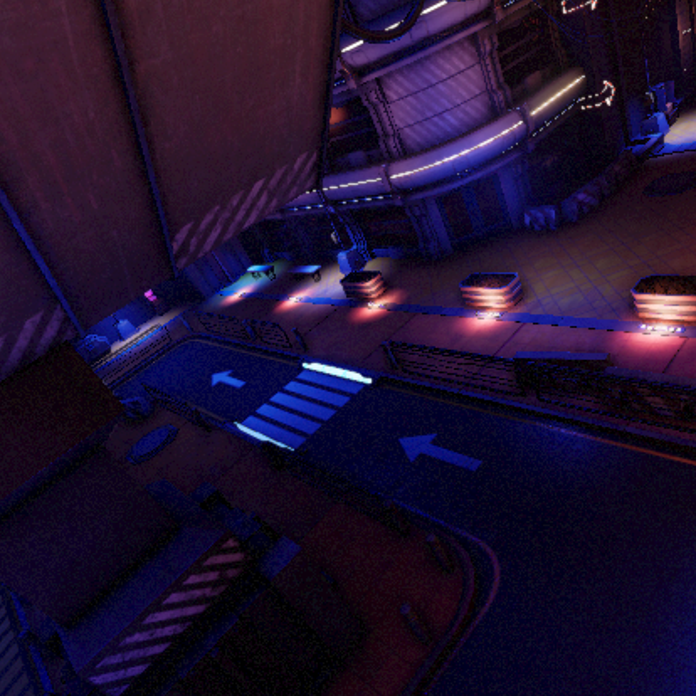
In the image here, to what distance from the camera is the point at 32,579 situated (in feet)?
24.9

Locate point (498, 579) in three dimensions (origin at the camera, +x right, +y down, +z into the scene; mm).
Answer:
(2988, 4578, 10049)

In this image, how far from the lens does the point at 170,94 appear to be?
591 centimetres

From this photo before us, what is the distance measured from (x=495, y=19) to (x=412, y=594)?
19555 mm

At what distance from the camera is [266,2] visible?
601cm

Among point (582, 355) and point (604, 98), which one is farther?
point (604, 98)

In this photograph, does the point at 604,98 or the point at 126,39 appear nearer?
the point at 126,39

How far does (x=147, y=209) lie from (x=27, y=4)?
2456mm

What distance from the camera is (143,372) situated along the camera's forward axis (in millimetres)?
29574

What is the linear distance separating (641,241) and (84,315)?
58.0ft

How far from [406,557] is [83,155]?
9342mm

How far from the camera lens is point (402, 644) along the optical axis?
9.62 metres

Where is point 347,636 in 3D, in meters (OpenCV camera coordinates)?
(0.01, 5.51, 9.91)

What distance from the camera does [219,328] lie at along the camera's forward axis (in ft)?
93.5

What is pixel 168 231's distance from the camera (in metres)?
7.26

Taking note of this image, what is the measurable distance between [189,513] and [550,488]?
744cm

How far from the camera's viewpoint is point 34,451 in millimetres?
7115

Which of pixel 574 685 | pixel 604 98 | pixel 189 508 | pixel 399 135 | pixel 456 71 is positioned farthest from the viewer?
pixel 604 98

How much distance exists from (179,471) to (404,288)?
11673 mm

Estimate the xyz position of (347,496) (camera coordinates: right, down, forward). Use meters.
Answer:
(0.03, 3.75, 13.26)

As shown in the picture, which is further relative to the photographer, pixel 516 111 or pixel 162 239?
pixel 516 111

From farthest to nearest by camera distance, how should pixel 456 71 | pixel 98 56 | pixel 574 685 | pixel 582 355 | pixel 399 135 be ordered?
pixel 399 135
pixel 456 71
pixel 582 355
pixel 574 685
pixel 98 56

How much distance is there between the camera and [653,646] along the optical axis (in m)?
7.79
